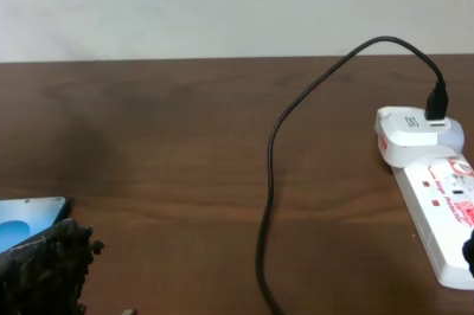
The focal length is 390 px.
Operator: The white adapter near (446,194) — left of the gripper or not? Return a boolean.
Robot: False
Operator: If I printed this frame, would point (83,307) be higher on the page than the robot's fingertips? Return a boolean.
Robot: False
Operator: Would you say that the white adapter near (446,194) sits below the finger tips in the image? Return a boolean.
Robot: False
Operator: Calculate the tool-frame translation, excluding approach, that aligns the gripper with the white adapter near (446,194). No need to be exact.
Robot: Right: 14 cm / down: 11 cm
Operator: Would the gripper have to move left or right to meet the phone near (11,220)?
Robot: Left
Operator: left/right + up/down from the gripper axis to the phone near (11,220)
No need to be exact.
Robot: Left: 22 cm / down: 14 cm
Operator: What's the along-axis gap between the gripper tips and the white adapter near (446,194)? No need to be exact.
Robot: 18 cm
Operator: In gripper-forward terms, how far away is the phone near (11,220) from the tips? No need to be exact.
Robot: 18 cm
